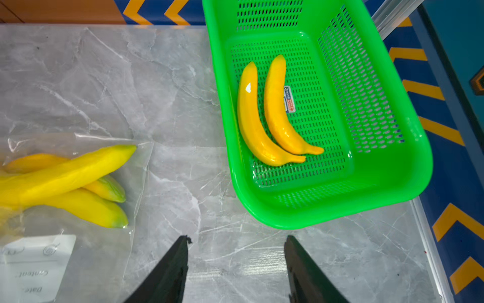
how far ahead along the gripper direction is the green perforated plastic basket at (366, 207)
8.6 centimetres

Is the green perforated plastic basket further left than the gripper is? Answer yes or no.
no

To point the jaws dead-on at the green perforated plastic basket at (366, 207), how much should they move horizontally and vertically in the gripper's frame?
right 14.9 centimetres, down 5.7 centimetres

